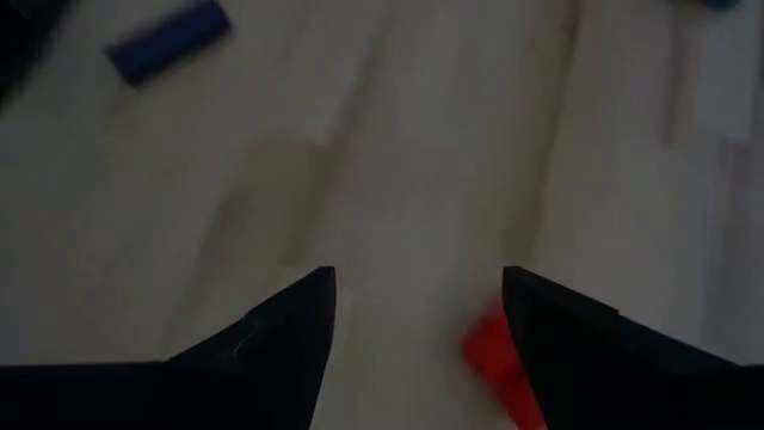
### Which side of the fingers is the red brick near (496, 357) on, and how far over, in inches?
1.7 in right

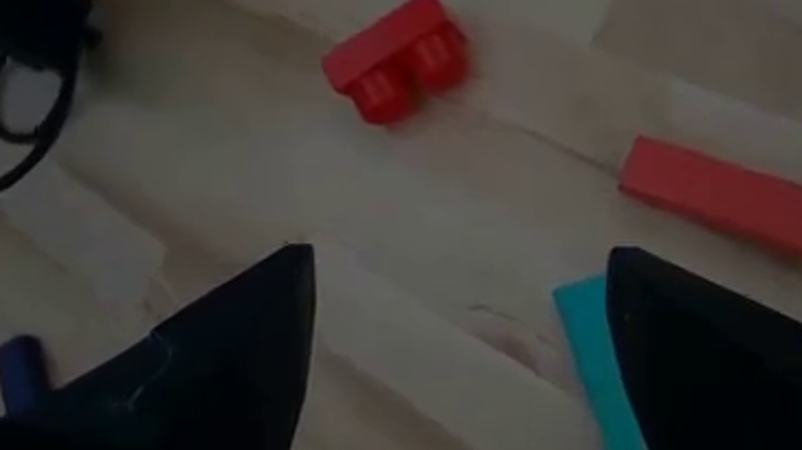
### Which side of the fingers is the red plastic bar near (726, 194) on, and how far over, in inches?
4.5 in right

